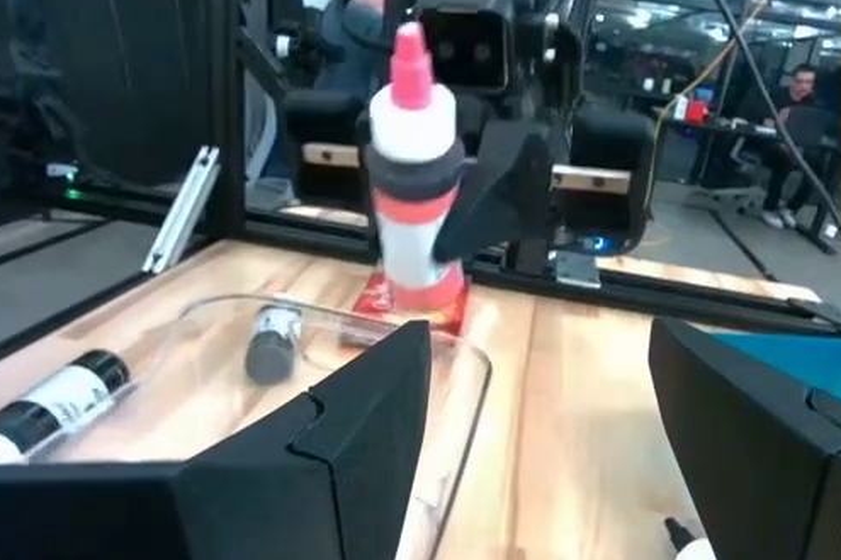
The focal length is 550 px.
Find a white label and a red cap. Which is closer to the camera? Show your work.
White label: at (72, 394), depth ≈ 32.6 cm
Red cap: at (412, 63), depth ≈ 16.5 cm
Comparison: 16.5 < 32.6
Answer: red cap
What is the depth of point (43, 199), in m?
0.664
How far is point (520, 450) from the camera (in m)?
0.385
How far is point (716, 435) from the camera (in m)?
0.081
